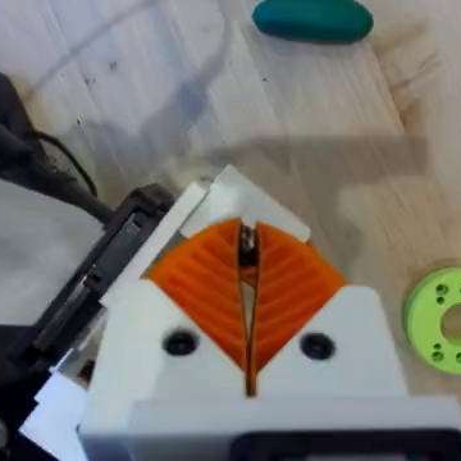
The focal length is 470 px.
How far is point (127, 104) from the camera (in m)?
0.40
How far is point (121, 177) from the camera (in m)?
0.41
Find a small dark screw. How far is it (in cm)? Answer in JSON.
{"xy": [243, 247], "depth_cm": 16.1}
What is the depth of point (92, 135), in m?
0.41
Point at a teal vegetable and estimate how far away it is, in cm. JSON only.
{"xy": [314, 19], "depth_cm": 35.1}
